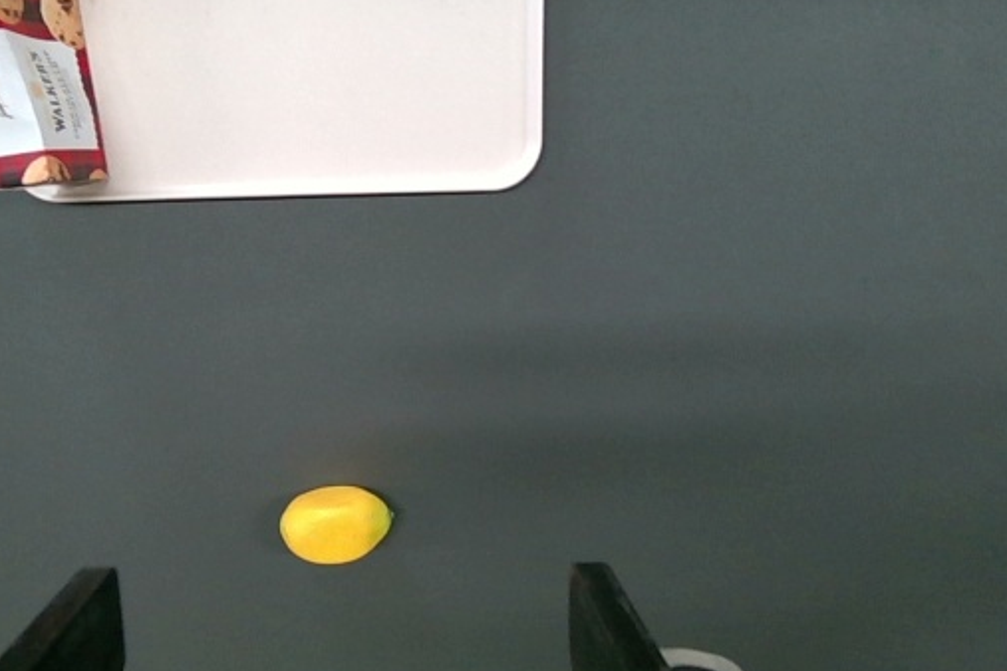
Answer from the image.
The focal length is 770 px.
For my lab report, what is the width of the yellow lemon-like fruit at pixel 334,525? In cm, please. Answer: That'd be about 5.9 cm.
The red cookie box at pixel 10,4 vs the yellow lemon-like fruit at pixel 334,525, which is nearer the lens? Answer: The red cookie box is closer.
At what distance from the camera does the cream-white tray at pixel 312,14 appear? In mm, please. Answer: Estimated at 528 mm.
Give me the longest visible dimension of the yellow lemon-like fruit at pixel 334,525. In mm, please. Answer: I'd put the yellow lemon-like fruit at pixel 334,525 at 86 mm.
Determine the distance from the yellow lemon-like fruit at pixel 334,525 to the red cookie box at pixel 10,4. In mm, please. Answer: Estimated: 410 mm.
